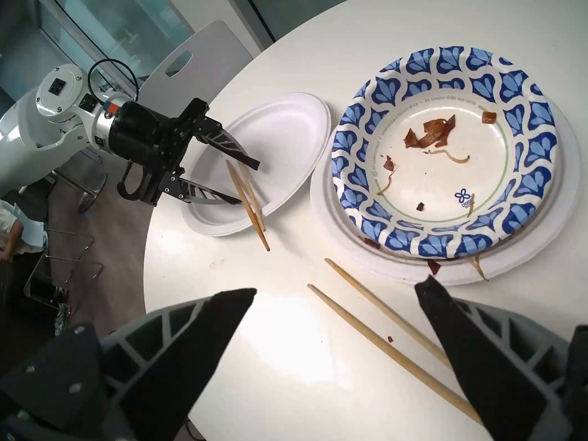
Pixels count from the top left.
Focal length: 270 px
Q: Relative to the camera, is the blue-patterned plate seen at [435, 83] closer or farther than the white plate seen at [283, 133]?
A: closer
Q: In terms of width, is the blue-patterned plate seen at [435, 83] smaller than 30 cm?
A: Yes.
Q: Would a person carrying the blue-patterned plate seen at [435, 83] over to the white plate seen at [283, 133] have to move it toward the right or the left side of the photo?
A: left
